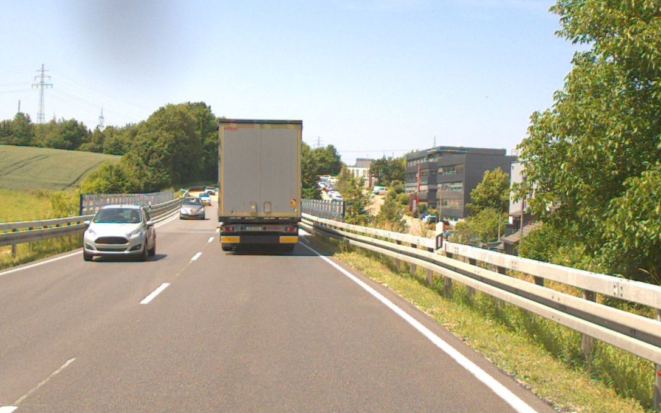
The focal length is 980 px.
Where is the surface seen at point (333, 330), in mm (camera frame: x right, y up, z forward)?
(35, -1484, 12287)

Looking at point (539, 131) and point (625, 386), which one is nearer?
point (625, 386)

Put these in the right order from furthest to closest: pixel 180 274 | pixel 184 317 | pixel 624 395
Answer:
pixel 180 274
pixel 184 317
pixel 624 395

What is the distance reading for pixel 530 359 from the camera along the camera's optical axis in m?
10.7

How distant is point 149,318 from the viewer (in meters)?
13.3

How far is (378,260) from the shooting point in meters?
25.6

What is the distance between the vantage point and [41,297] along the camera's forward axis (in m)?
16.2

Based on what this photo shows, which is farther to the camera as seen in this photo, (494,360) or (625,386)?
(494,360)

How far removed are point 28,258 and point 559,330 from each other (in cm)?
1940

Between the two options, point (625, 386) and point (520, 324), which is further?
point (520, 324)

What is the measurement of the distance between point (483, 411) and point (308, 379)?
190cm

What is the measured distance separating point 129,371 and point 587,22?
1391 centimetres

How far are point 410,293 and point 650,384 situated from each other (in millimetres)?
9469

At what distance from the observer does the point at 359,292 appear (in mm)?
17937

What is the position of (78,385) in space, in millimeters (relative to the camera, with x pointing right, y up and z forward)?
(-2143, -1453, 8276)

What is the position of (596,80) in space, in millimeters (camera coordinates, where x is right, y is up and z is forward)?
(5931, 2679, 22072)

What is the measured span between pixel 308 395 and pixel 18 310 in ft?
24.7

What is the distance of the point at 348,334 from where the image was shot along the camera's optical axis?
39.2ft

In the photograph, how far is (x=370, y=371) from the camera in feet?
30.6

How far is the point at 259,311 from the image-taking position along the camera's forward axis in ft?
47.5

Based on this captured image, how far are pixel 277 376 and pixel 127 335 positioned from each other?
323 cm

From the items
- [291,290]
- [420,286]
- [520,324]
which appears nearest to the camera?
[520,324]

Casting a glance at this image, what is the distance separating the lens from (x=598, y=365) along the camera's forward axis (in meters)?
9.66
